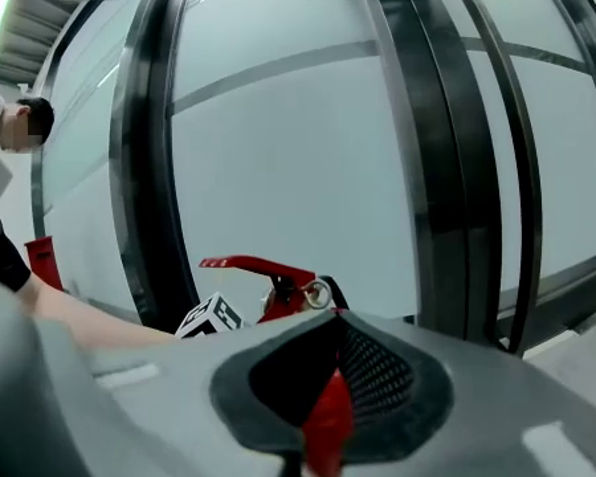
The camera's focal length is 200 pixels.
<question>Pixel (403,60) or pixel (284,296): which one is nearer the camera?</question>
<answer>pixel (284,296)</answer>
<question>How do pixel (285,65) and pixel (190,292) compare, which is closer to the camera?</question>
<answer>pixel (285,65)</answer>
<question>What depth would a depth sensor at the camera report for pixel (478,286) in m? Number only.</question>
<answer>0.346</answer>
<question>Is pixel (435,121) nearer to the camera than pixel (484,327), or the other way round?</question>
<answer>pixel (435,121)</answer>
<question>Report the point-to-point distance between pixel (435,121) and pixel (190,292). (Unit: m) Number only.</question>
<answer>0.752</answer>
